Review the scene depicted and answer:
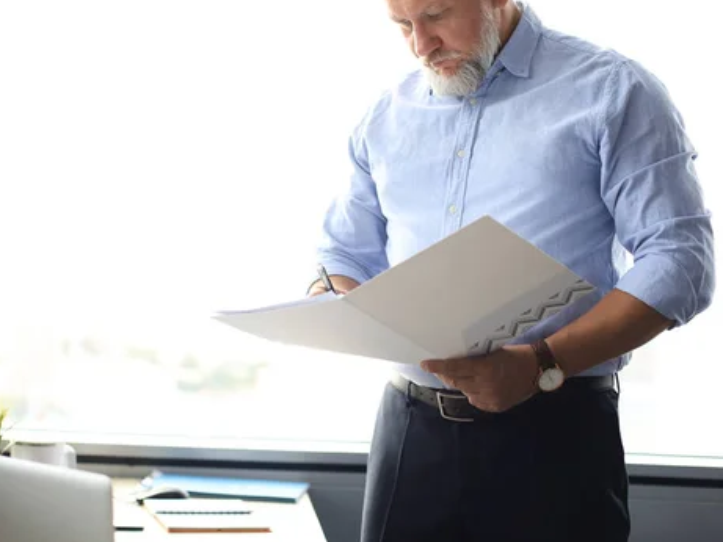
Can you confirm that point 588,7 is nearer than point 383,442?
No

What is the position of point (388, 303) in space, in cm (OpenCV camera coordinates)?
(3, 4, 139)

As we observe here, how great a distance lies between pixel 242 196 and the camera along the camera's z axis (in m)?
2.82

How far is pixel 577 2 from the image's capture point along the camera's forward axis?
273 centimetres

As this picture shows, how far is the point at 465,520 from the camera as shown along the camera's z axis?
1.82 meters

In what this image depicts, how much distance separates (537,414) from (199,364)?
49.9 inches

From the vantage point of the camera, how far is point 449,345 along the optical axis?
5.07 ft

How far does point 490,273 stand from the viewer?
1.38 m

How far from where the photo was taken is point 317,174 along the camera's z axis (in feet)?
9.24

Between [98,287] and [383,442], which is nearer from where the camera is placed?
[383,442]

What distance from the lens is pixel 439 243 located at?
131 centimetres

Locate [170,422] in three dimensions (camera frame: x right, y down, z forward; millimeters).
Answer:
(-496, 392, 2849)

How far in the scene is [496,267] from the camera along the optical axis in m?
1.38

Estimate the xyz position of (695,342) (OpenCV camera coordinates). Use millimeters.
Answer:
(815, 174, 2725)

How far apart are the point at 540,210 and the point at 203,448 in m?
1.25

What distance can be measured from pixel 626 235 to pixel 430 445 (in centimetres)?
47

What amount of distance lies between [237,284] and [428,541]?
115cm

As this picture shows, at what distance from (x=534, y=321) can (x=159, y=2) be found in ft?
5.44

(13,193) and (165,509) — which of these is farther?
(13,193)

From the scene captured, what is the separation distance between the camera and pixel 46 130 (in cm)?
285

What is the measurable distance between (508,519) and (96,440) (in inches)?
53.4
